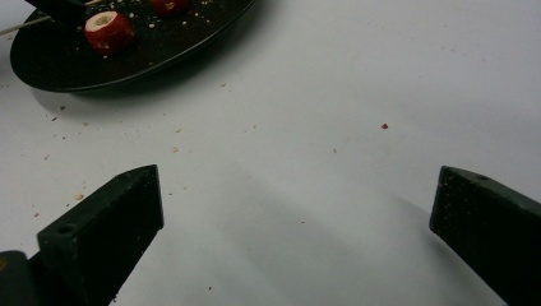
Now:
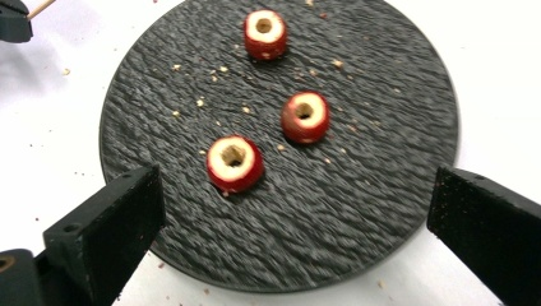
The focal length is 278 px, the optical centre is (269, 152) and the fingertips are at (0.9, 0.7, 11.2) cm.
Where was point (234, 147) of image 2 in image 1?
[106, 15]
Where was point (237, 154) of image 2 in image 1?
[107, 18]
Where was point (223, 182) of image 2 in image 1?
[94, 35]
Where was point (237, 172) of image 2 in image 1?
[103, 25]
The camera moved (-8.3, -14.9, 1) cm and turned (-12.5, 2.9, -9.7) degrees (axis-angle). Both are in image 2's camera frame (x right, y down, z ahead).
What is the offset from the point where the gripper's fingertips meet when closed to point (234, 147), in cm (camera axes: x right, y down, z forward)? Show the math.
Match in image 1: (106, 15)
Lens distortion: small
Without the rotation = (106, 15) rotated by (12.5, -2.9, 9.7) degrees = (94, -112)
Disparity in y = -112 - 147 = -259 px
Pixels from centre = -112 - 152 = -264 px
Depth = (focal length * move down - pixels from centre * move ahead) / disparity = (278 * (-14.9) - (-264) * 1) / (-259) = (-4142.2 - (-264)) / (-259) = -3878.2 / (-259) = 15.0 cm
Right of the camera = (x - centre x) * depth / focal length = (234 - 269) * 15.0 / 278 = -1.9 cm
Down from the camera = (y - centre y) * depth / focal length = (147 - 152) * 15.0 / 278 = -0.3 cm
Offset = (right, down, depth) - fingertips = (-1.9, -0.3, 15.0) - (0.9, 0.7, 11.2) = (-2.8, -1.0, 3.8) cm
If I closed now, would that point be between the fingertips? no
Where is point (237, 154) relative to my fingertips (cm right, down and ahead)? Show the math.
Match in image 1: (107, 18)
Lens distortion: small
Without the rotation = (107, 18) rotated by (12.5, -2.9, 9.7) degrees = (95, -107)
Disparity in y = -107 - 154 = -261 px
Pixels from centre = -107 - 152 = -259 px
Depth = (focal length * move down - pixels from centre * move ahead) / disparity = (278 * (-14.9) - (-259) * 1) / (-261) = (-4142.2 - (-259)) / (-261) = -3883.2 / (-261) = 14.9 cm
Right of the camera = (x - centre x) * depth / focal length = (237 - 269) * 14.9 / 278 = -1.7 cm
Down from the camera = (y - centre y) * depth / focal length = (154 - 152) * 14.9 / 278 = 0.1 cm
Offset = (right, down, depth) - fingertips = (-1.7, 0.1, 14.9) - (0.9, 0.7, 11.2) = (-2.6, -0.6, 3.7) cm
If I closed now, would that point be between the fingertips? no
